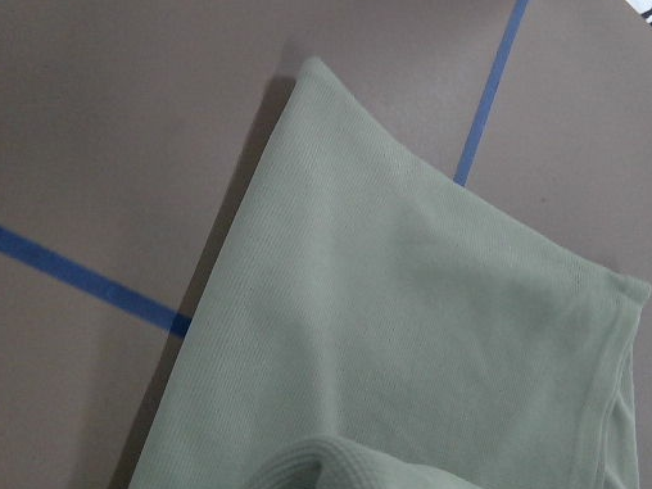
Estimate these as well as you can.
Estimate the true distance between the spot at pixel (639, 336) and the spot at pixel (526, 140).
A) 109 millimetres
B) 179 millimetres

B

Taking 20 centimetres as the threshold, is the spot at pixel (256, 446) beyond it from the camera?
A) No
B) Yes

B

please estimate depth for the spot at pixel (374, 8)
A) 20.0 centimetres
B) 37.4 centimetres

B

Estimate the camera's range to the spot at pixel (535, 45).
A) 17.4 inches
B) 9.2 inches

A

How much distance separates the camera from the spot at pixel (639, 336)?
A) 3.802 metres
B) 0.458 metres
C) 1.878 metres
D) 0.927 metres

B

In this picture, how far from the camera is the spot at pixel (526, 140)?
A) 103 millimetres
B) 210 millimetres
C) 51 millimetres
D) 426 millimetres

D

